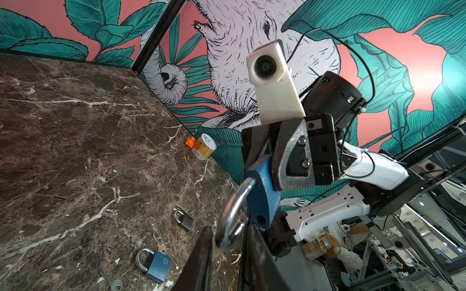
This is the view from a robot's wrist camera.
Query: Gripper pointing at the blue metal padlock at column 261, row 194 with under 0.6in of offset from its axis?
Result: no
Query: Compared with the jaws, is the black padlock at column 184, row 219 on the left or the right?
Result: left
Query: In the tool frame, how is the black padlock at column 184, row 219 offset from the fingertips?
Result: left: 4.0in, down: 9.7in, forward: 8.3in
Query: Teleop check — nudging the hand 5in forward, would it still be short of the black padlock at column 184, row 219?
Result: yes
